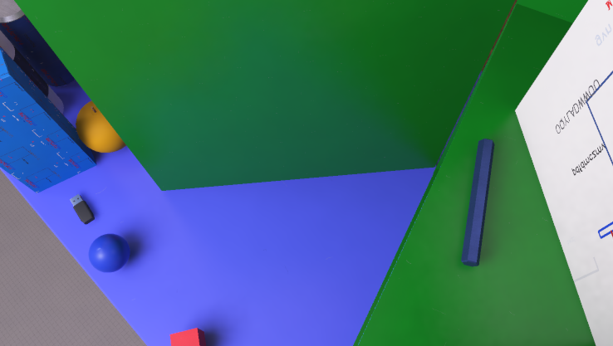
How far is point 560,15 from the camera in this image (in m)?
0.33

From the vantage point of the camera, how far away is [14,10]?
0.55m

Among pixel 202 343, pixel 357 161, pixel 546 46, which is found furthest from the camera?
pixel 357 161

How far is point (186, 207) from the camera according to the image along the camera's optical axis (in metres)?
0.59

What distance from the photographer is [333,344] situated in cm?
51.9

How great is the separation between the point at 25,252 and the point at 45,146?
0.97 meters

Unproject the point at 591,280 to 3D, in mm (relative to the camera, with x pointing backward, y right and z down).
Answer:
(-241, 140, 52)

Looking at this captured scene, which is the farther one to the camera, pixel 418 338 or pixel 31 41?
pixel 31 41

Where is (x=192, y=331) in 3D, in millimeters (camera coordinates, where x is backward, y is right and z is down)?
(-498, -115, 160)

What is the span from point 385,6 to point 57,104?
482 mm

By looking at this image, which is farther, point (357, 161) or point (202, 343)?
point (357, 161)

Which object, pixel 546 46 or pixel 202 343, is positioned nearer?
pixel 546 46

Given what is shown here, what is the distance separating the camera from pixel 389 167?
58.7 cm

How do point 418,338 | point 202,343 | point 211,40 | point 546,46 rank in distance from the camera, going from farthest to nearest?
point 202,343, point 211,40, point 546,46, point 418,338

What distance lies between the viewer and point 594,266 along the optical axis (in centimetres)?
23.8

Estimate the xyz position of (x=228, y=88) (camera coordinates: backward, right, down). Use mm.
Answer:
(-414, -66, -72)

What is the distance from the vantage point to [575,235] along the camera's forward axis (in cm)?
25.1

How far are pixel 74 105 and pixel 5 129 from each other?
169 millimetres

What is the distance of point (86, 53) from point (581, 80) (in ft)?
1.05

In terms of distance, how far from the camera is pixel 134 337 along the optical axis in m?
1.25

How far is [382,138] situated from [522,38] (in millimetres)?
211

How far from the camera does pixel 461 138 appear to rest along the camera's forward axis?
11.64 inches

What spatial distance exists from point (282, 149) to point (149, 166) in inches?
5.76
